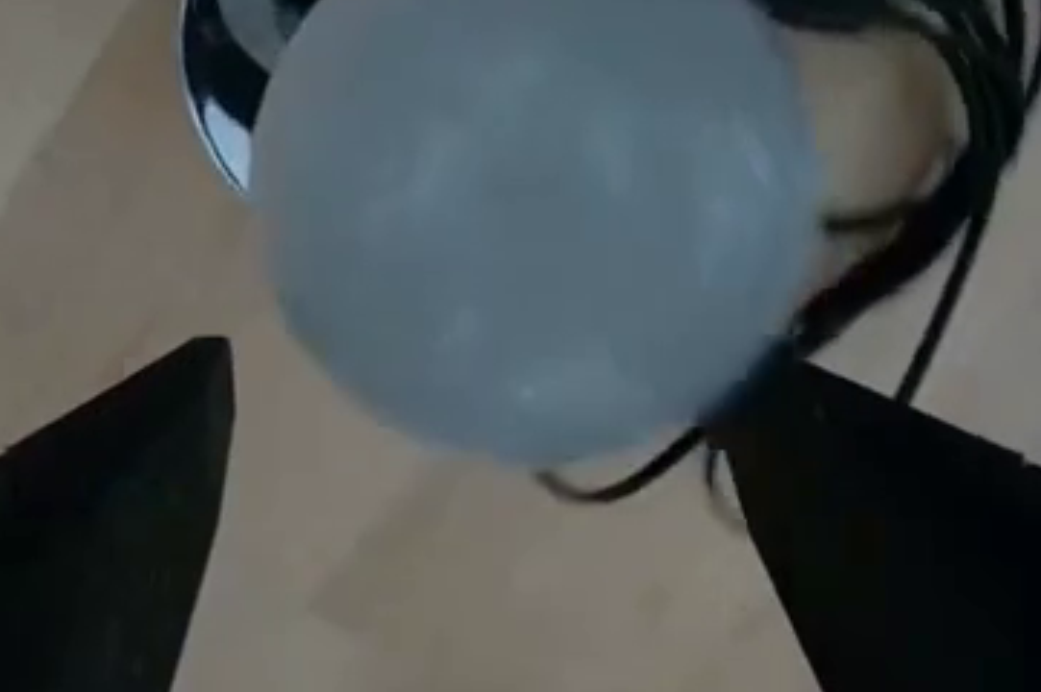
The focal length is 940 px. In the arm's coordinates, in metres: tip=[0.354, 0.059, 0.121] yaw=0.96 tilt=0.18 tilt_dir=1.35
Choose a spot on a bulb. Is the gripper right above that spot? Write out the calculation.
Bulb: at (537, 180)
Going straight down, the gripper lands at: (473, 371)
Error right in the picture ≈ 0.002 m
Error up in the picture ≈ 0.027 m
Picture right, in the arm's axes = (cos(yaw), sin(yaw)) = (cos(0.96), sin(0.96)) = (0.574, 0.819)
Picture up, in the arm's axes = (-sin(yaw), cos(yaw)) = (-0.819, 0.574)
Move = error right × picture right + error up × picture up = 0.002 × (0.574, 0.819) + 0.027 × (-0.819, 0.574) = (-0.021, 0.017) m
Goal = tip + move = (0.354, 0.059) + (-0.021, 0.017) = (0.333, 0.076) m
Length of the move = √((-0.021)² + 0.017²) = 0.027 m
Lined up (within 0.02 m)? 0.027 ≥ 0.02, so no
